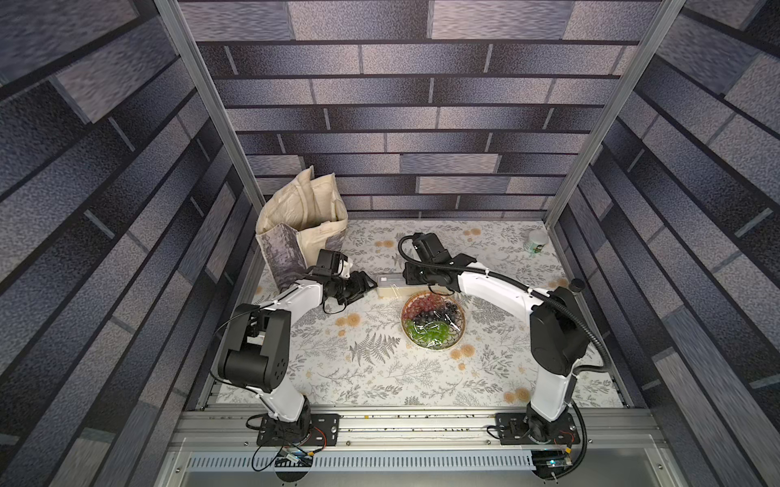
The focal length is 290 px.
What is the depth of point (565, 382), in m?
0.556
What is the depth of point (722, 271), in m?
0.604
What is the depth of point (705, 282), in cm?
64.0
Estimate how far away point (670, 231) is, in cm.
71.8
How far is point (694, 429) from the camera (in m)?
0.668
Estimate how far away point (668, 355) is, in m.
0.727
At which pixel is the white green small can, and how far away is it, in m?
(538, 238), 1.086 m
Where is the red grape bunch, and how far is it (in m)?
(420, 304), 0.931 m
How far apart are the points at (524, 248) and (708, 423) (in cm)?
64.9
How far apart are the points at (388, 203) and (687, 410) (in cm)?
104.7
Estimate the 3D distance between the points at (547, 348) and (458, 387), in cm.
40.3
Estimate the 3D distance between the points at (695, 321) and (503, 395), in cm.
47.0
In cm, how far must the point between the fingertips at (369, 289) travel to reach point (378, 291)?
6.2
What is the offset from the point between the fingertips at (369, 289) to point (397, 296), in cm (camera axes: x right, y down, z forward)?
9.0, 2.4, 1.4
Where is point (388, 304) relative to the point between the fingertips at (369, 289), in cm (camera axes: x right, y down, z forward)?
5.7, 5.8, 5.1
